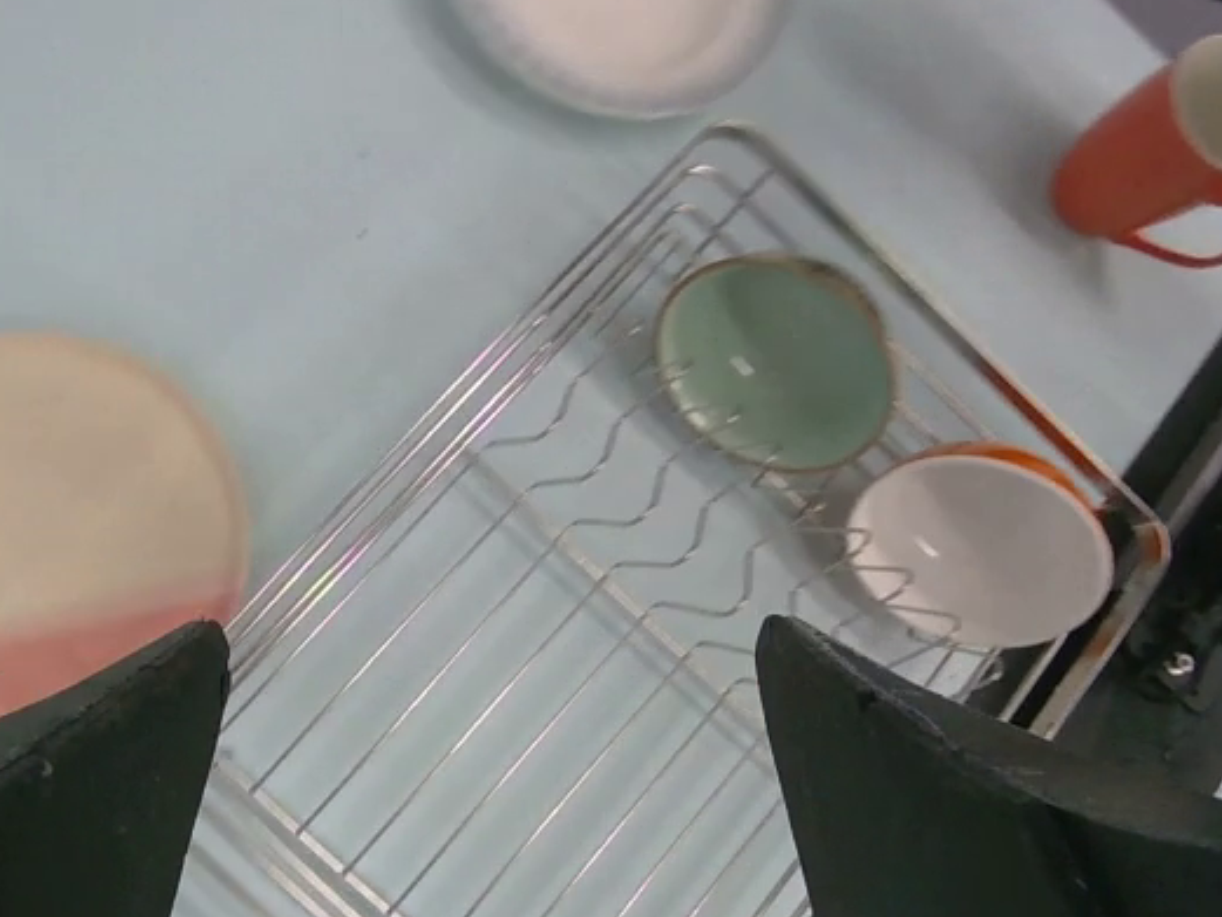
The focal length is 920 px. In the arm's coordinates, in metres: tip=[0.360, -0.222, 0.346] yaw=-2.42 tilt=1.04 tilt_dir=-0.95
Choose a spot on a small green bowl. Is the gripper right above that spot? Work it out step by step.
Small green bowl: at (770, 348)
Spot straight below the gripper: (395, 665)
Offset right in the image: about 0.171 m
Offset up in the image: about 0.146 m
Image right, in the arm's axes = (cos(yaw), sin(yaw)) = (cos(-2.42), sin(-2.42)) = (-0.751, -0.661)
Image up, in the arm's axes = (-sin(yaw), cos(yaw)) = (0.661, -0.751)
Move = offset right * image right + offset up * image up = 0.171 * (-0.751, -0.661) + 0.146 * (0.661, -0.751) = (-0.032, -0.223) m
Target = tip + move = (0.360, -0.222) + (-0.032, -0.223) = (0.328, -0.445) m
Distance to move = sqrt((-0.032)^2 + (-0.223)^2) = 0.225 m
Lined up (within 0.02 m)? 0.225 >= 0.02, so no
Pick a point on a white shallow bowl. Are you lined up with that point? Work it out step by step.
White shallow bowl: at (986, 554)
Spot straight below the gripper: (395, 665)
Offset right in the image: about 0.291 m
Offset up in the image: about 0.052 m
Image right, in the arm's axes = (cos(yaw), sin(yaw)) = (cos(-2.42), sin(-2.42)) = (-0.751, -0.661)
Image up, in the arm's axes = (-sin(yaw), cos(yaw)) = (0.661, -0.751)
Move = offset right * image right + offset up * image up = 0.291 * (-0.751, -0.661) + 0.052 * (0.661, -0.751) = (-0.184, -0.231) m
Target = tip + move = (0.360, -0.222) + (-0.184, -0.231) = (0.176, -0.453) m
Distance to move = sqrt((-0.184)^2 + (-0.231)^2) = 0.295 m
Lined up (within 0.02 m)? 0.295 >= 0.02, so no
